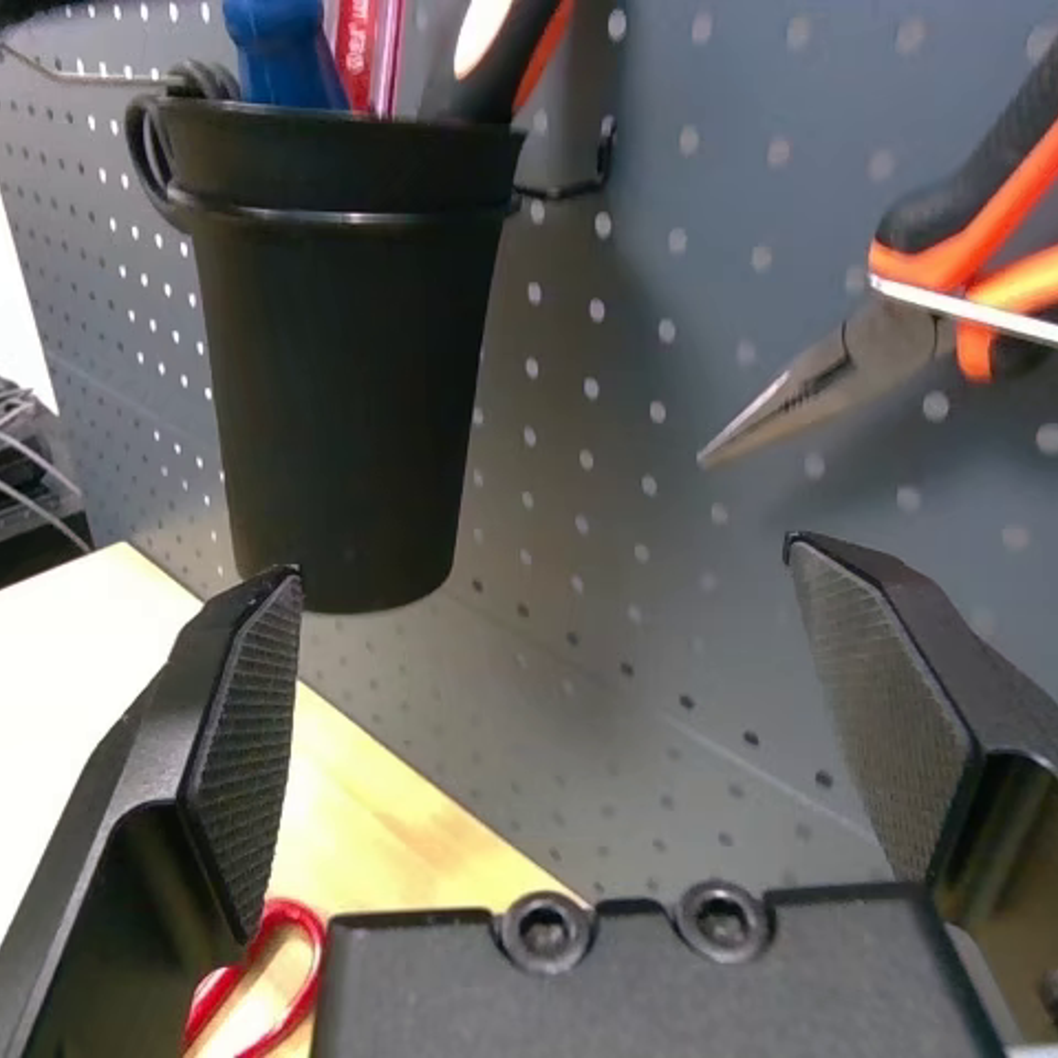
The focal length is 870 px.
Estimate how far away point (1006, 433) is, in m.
0.192
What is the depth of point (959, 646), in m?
0.089
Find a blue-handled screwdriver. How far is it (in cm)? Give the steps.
Pixel: (287, 45)
Edges: (238, 65), (329, 45)
Size in the image = sqrt((329 - 238)^2 + (65 - 45)^2) = 93 px
Actual size ≈ 2.1 cm
Depth = focal length * actual size / size in the image = 870 * 2.1 / 93 = 19.6 cm
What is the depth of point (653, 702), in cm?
29.4
